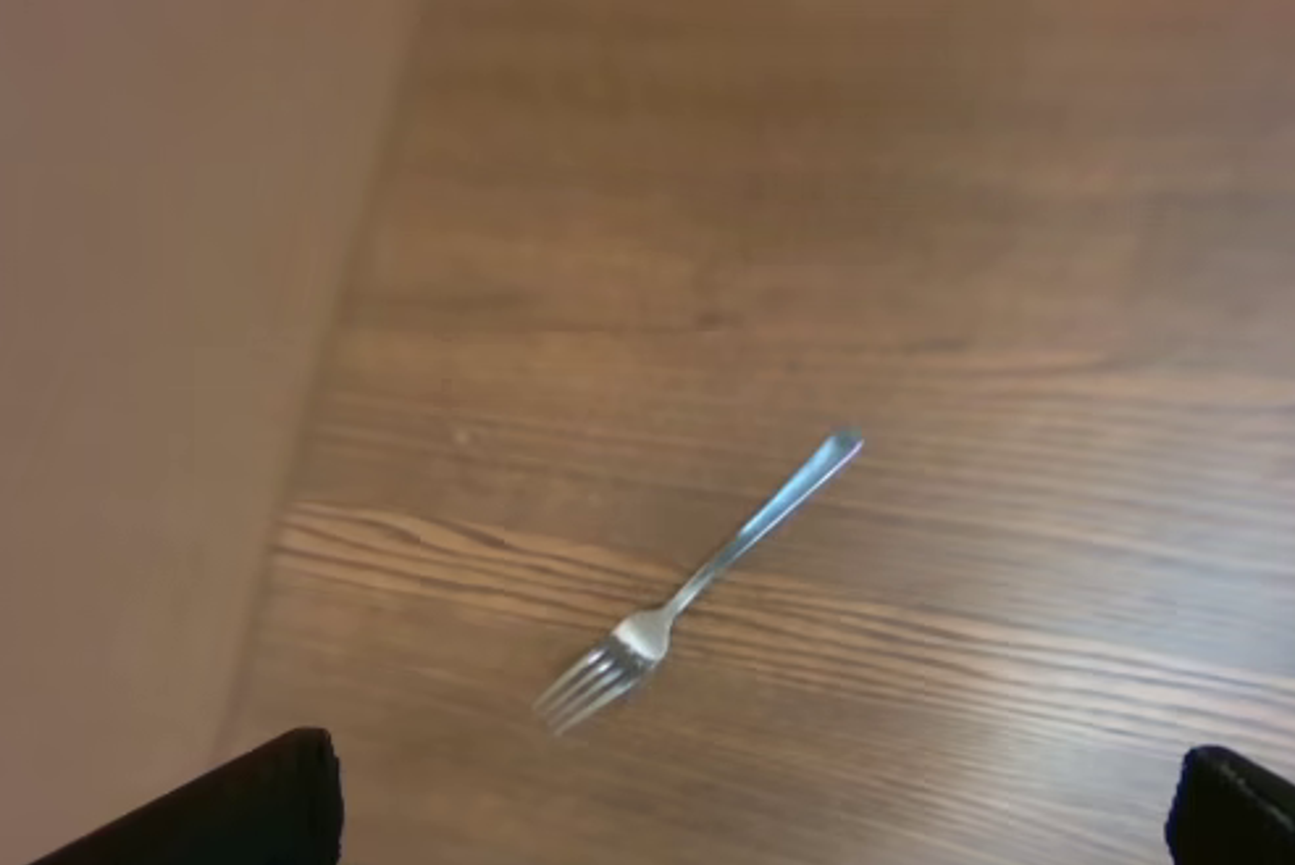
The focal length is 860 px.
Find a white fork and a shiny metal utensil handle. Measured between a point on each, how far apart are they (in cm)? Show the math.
White fork: pixel (608, 674), depth ≈ 38.5 cm
Shiny metal utensil handle: pixel (841, 445), depth ≈ 38.5 cm
Gap in the image plane ≈ 14.7 cm
Depth gap = 38.5 - 38.5 = 0.0 cm
Straight-line distance = √(gap in the image plane² + depth gap²) = √(14.7² + 0.0²) = 14.7 cm
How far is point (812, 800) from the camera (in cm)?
35.8
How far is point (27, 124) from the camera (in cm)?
52.5
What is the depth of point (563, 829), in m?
0.38
